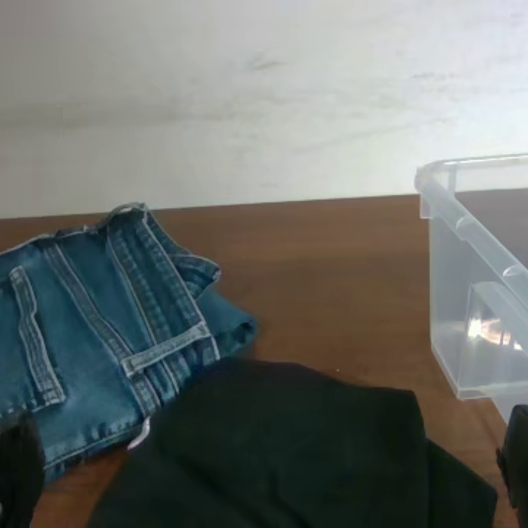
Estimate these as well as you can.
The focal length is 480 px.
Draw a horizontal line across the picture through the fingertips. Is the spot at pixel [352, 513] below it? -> Yes.
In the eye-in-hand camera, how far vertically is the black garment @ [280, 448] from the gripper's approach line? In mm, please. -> Shift 125 millimetres down to line up.
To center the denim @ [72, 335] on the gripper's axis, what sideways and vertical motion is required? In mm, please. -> Move the gripper 144 millimetres to the left and 119 millimetres down.
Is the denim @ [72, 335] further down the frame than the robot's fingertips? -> No.
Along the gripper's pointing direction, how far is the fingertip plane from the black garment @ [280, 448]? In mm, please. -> I'd say 112 millimetres.
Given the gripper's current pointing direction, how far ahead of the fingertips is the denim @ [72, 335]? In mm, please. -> Roughly 207 millimetres ahead of the tips.
